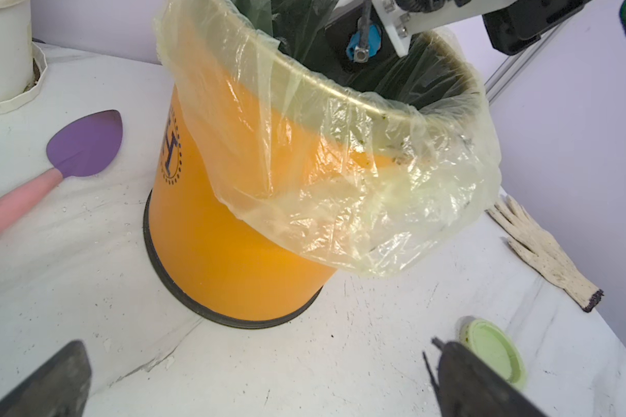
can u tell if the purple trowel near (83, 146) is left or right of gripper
left
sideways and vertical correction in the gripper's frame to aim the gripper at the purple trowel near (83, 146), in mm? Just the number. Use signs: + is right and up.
(-221, -81)
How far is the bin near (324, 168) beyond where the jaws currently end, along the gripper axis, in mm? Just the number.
101
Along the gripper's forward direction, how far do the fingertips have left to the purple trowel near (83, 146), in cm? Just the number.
31.6
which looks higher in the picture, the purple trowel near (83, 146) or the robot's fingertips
the purple trowel near (83, 146)
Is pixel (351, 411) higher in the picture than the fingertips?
no
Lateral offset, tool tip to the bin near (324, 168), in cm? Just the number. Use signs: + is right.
+2.9
